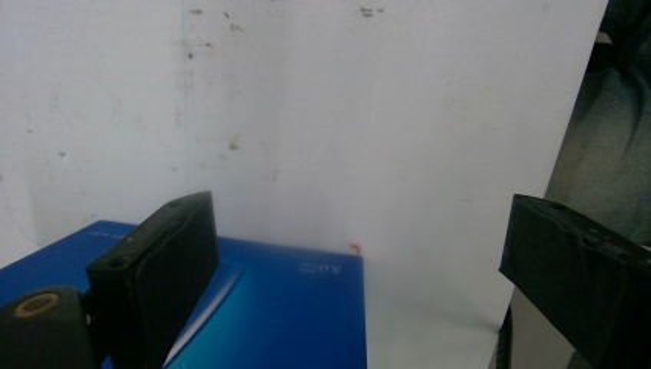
So how far away from us is the spot at [356, 266] in this picture? In centimetres, please. Number only.
27.7
How far off is the spot at [148, 43] from whoever took this picture? In centimetres, please. Number only.
25.5
What's the 3D distance the spot at [148, 43] to the spot at [343, 99]? In centimetres, please. Number only.
15.6
Tell me if the spot at [343, 99] is nearer to the camera than 60 cm. Yes or no?
yes
